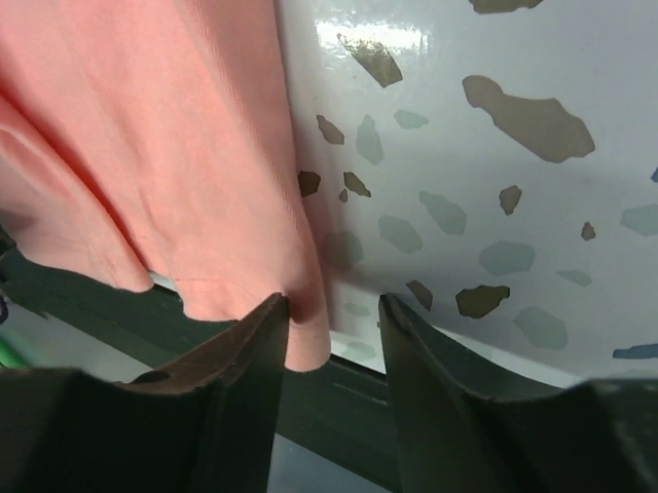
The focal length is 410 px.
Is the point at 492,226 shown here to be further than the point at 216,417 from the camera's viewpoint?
Yes

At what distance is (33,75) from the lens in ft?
0.529

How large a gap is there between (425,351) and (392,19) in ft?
0.245

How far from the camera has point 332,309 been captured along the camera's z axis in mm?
170

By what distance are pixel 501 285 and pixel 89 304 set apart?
305 mm

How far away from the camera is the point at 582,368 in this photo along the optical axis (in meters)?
0.126

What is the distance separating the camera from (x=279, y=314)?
12.3 centimetres

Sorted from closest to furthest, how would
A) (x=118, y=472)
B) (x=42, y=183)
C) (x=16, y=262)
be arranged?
(x=118, y=472) → (x=42, y=183) → (x=16, y=262)

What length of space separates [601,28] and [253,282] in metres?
0.135

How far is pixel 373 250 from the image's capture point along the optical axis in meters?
0.137

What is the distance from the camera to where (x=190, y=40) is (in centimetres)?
10.4

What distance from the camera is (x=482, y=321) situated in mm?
134

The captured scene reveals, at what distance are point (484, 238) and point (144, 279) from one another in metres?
0.183

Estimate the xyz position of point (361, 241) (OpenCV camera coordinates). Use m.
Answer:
(0.008, -0.004, 0.138)

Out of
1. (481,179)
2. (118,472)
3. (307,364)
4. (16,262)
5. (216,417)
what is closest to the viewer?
(118,472)

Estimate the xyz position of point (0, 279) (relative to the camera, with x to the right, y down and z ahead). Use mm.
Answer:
(-332, 27, 394)

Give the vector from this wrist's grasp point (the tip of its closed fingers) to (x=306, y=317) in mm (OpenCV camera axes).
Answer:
(-10, 6, 2)

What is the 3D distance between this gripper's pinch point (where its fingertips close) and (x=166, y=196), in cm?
7.6

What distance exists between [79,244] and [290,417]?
0.163 metres

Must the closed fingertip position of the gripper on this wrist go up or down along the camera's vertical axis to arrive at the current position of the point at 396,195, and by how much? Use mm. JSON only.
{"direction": "up", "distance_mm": 35}

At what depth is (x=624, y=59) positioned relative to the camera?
0.247 ft

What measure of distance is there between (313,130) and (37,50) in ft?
0.386

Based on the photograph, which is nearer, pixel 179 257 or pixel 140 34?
pixel 140 34

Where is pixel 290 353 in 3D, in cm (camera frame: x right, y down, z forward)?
(-1.9, 4.1, 16.5)

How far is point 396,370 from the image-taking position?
108 mm

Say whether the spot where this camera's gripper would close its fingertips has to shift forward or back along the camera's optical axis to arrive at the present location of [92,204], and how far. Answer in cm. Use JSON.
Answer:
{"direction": "forward", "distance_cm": 4.6}
